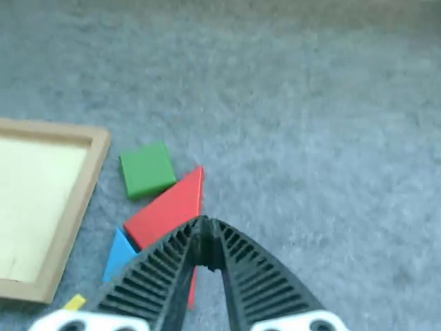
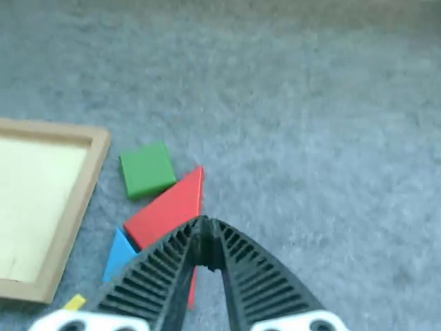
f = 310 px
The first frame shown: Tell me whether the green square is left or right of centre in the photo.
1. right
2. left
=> 2
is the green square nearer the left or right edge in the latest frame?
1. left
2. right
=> 1
